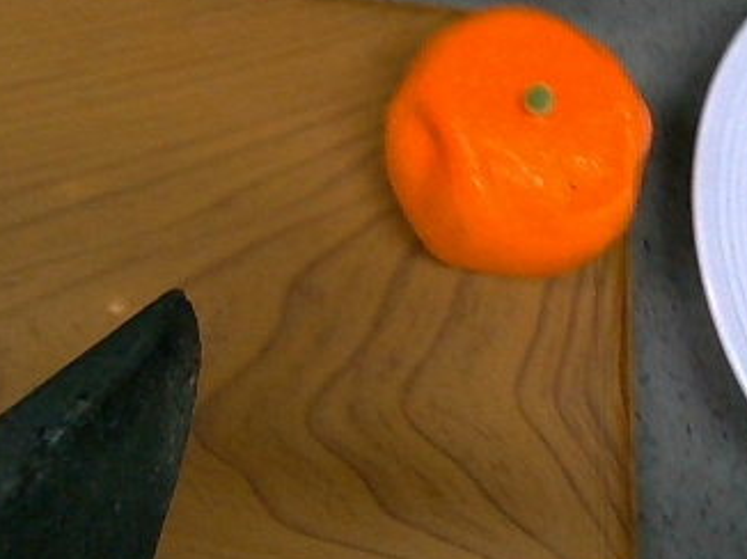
Operator: From the fingertips, how far forward (along the gripper axis) is the orange at x=516, y=120 in inches?
Robot: 4.9 inches
Operator: Relative to my fingertips, how far to the side is the orange at x=516, y=120 in inches?
Robot: 0.1 inches to the left
